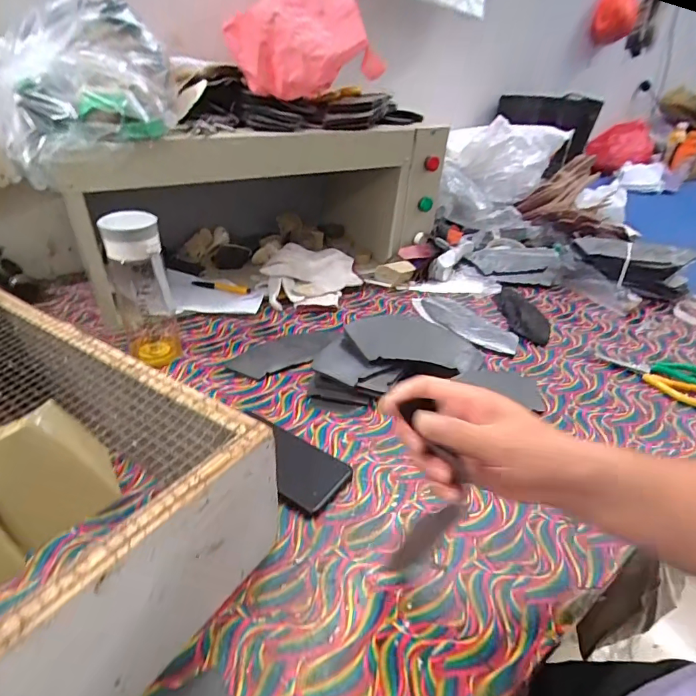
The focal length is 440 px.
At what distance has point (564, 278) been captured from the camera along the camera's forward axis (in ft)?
3.244

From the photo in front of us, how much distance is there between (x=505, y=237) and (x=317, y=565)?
907 mm

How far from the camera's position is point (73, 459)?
24.7 cm

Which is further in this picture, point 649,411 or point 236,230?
point 236,230

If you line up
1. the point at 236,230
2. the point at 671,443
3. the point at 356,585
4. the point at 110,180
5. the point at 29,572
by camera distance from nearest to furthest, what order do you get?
the point at 29,572, the point at 356,585, the point at 671,443, the point at 110,180, the point at 236,230

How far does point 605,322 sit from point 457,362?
1.271ft

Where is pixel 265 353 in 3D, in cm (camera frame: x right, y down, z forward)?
(-12.8, 1.0, 67.4)

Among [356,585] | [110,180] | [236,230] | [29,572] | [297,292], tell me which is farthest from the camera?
[236,230]

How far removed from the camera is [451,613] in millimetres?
364

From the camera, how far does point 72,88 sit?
57.3 cm

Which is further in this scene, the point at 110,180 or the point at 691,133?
the point at 691,133

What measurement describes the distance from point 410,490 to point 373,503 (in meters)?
0.045

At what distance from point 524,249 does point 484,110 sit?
1425 mm

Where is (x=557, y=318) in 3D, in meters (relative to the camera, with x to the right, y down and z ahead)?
(0.395, -0.055, 0.863)

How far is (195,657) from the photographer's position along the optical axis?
31.8 centimetres

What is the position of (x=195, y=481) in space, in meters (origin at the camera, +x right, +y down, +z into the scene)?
(-0.103, 0.090, 0.287)

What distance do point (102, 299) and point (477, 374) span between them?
1.995 ft

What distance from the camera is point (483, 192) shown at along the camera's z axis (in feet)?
3.473

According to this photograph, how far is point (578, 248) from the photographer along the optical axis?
94.9 cm

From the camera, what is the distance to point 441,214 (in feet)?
3.554

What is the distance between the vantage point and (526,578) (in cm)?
39.7

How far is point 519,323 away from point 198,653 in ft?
2.337

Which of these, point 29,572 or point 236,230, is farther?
point 236,230
